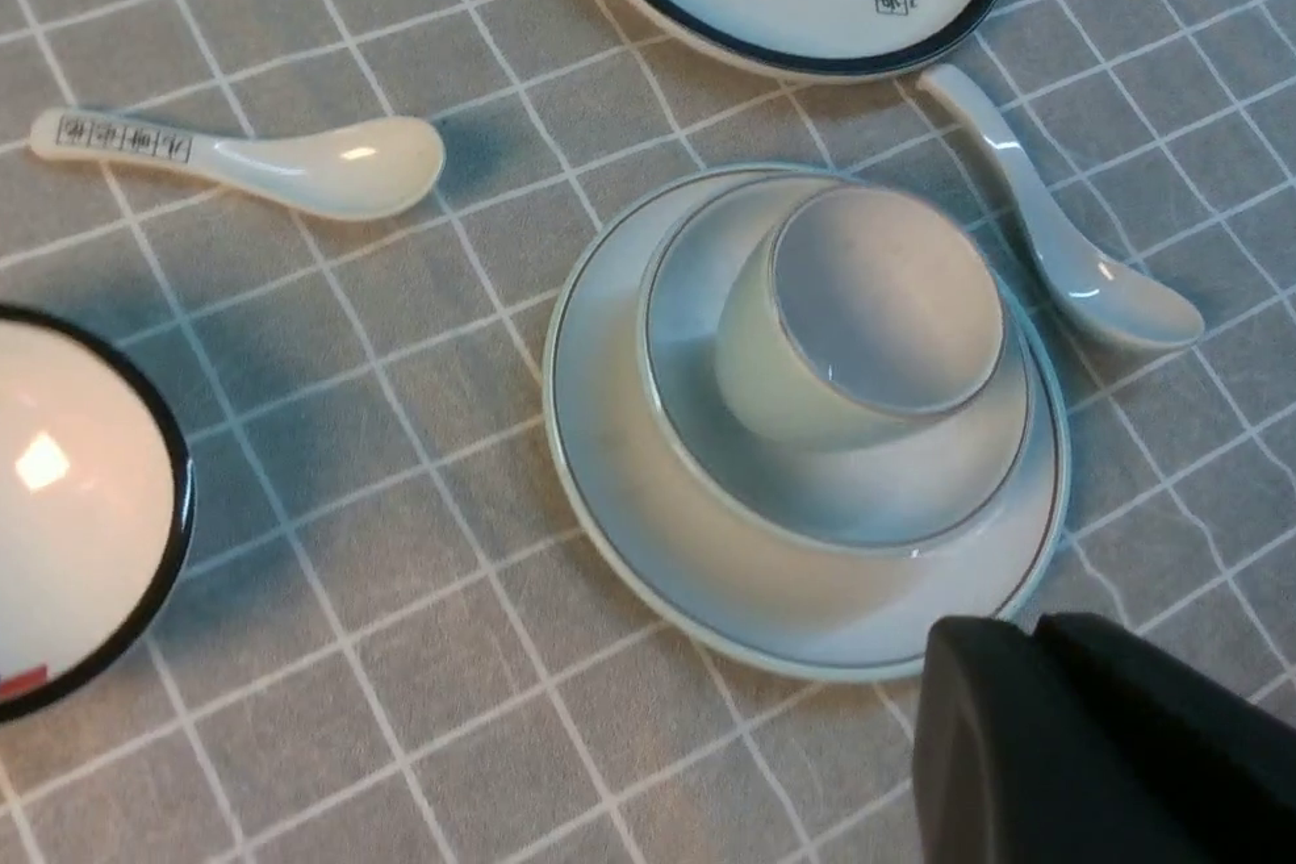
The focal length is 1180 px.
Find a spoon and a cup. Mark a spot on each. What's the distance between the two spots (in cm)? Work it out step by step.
Spoon: pixel (354, 171), depth ≈ 38.6 cm
Cup: pixel (862, 320), depth ≈ 33.5 cm
Gap in the image plane ≈ 16.1 cm
Depth gap = 38.6 - 33.5 = 5.1 cm
Total distance = √(gap in the image plane² + depth gap²) = √(16.1² + 5.1²) = 16.9 cm
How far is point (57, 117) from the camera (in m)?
0.381
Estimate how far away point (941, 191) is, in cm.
45.9
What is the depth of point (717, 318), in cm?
37.9
